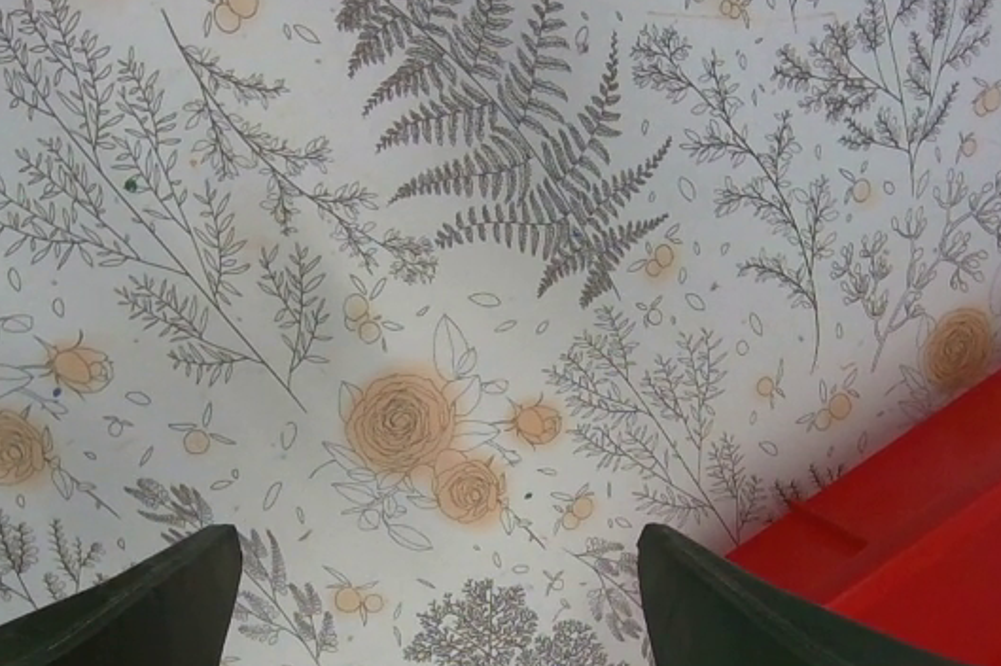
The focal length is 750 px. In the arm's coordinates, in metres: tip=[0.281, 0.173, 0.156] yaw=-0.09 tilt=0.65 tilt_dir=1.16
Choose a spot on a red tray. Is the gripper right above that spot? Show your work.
Red tray: at (924, 545)
Where the gripper would land: (351, 402)
Gap right in the image ≈ 0.198 m
Gap up in the image ≈ -0.046 m
Image right, in the arm's axes = (cos(yaw), sin(yaw)) = (cos(-0.09), sin(-0.09)) = (0.996, -0.090)
Image up, in the arm's axes = (-sin(yaw), cos(yaw)) = (0.090, 0.996)
Move = gap right × image right + gap up × image up = 0.198 × (0.996, -0.090) + (-0.046) × (0.090, 0.996) = (0.193, -0.064) m
Goal = tip + move = (0.281, 0.173) + (0.193, -0.064) = (0.474, 0.109) m
Distance to move = √(0.193² + (-0.064)²) = 0.203 m
Lined up (within 0.02 m)? 0.203 ≥ 0.02, so no
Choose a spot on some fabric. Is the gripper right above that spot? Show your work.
Fabric: at (439, 286)
Where the gripper would land: (351, 402)
Gap right in the image ≈ 0.033 m
Gap up in the image ≈ 0.043 m
Image right, in the arm's axes = (cos(yaw), sin(yaw)) = (cos(-0.09), sin(-0.09)) = (0.996, -0.090)
Image up, in the arm's axes = (-sin(yaw), cos(yaw)) = (0.090, 0.996)
Move = gap right × image right + gap up × image up = 0.033 × (0.996, -0.090) + 0.043 × (0.090, 0.996) = (0.037, 0.040) m
Goal = tip + move = (0.281, 0.173) + (0.037, 0.040) = (0.318, 0.213) m
Distance to move = √(0.037² + 0.040²) = 0.054 m
Lined up (within 0.02 m)? 0.054 ≥ 0.02, so no
